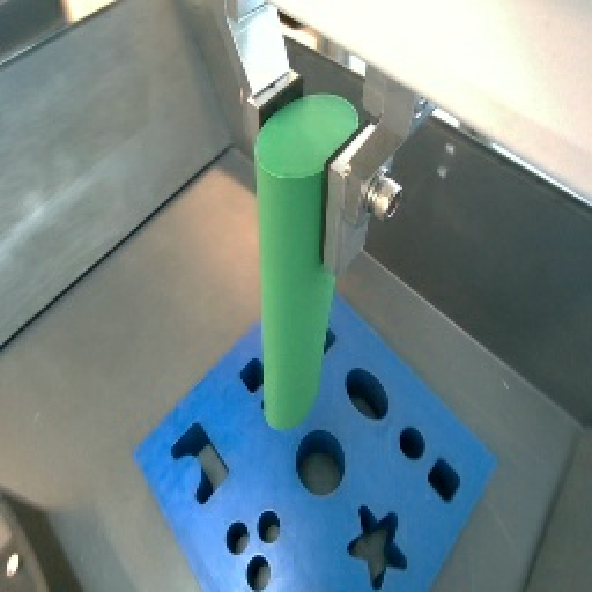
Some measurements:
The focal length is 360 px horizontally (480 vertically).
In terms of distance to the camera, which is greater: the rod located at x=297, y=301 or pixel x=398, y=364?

pixel x=398, y=364

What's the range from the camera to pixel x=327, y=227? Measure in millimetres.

approx. 122 millimetres

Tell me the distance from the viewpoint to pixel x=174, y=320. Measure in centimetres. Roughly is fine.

approx. 44 centimetres

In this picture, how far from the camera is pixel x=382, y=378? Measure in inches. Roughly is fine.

approx. 14 inches

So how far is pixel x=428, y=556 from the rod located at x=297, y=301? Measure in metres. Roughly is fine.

approx. 0.23 metres

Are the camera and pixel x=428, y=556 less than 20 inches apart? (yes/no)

yes

